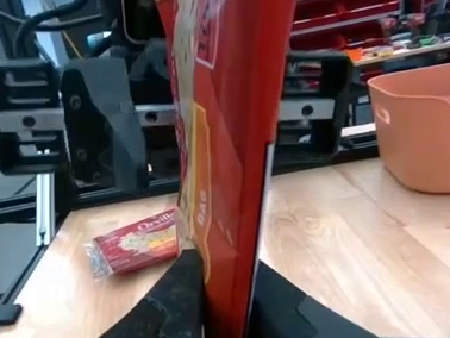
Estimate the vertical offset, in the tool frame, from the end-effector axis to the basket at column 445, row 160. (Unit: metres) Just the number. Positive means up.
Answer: -0.051
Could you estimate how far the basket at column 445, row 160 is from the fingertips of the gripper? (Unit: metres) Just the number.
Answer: 0.417
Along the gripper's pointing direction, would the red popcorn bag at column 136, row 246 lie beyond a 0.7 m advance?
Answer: no
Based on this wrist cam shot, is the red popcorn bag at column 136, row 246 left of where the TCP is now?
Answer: yes
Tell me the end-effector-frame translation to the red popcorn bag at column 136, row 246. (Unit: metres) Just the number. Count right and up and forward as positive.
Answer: [-0.049, -0.146, 0.285]
